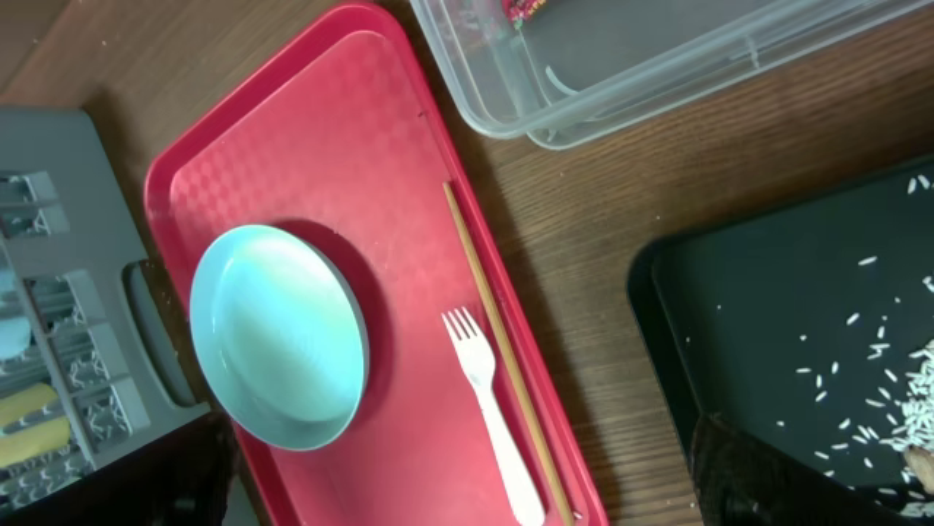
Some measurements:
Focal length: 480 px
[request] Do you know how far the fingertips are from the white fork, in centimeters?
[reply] 22.1
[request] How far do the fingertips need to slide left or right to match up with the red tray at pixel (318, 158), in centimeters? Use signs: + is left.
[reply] 10.8
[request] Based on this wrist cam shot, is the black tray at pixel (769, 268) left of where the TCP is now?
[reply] No.
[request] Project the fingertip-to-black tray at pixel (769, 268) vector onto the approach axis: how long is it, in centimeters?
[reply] 14.7
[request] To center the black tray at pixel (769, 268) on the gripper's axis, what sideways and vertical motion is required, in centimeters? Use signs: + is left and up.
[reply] -15.6, -3.2
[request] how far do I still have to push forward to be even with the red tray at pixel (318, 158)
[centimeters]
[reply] 27.7
